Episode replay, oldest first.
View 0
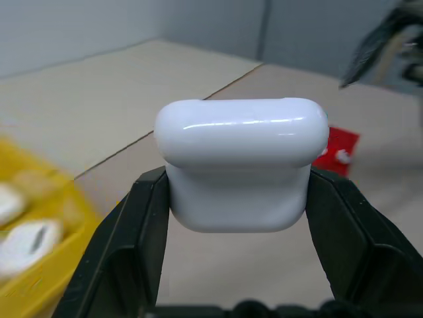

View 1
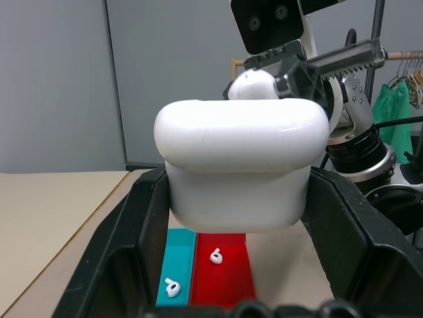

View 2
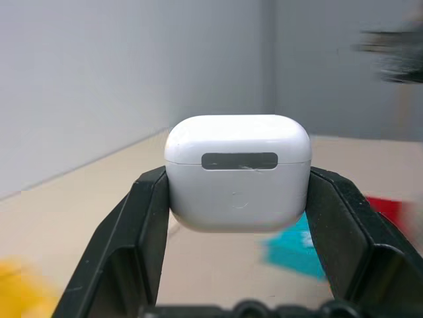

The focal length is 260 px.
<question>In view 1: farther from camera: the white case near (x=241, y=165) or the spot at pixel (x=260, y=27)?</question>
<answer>the spot at pixel (x=260, y=27)</answer>
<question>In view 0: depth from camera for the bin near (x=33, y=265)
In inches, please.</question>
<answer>about 6.4 in</answer>
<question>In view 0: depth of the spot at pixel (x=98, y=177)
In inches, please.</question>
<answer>about 11.5 in</answer>
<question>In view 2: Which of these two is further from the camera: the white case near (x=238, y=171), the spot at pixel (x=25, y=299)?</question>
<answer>the spot at pixel (x=25, y=299)</answer>
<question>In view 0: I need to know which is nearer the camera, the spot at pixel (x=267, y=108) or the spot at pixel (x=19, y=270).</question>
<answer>the spot at pixel (x=267, y=108)</answer>
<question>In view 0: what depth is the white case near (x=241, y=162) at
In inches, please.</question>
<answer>about 3.0 in</answer>
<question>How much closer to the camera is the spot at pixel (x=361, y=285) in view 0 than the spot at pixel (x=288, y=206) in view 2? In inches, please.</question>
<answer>0.9 in</answer>
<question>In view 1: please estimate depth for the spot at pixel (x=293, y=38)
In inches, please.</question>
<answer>about 5.7 in</answer>
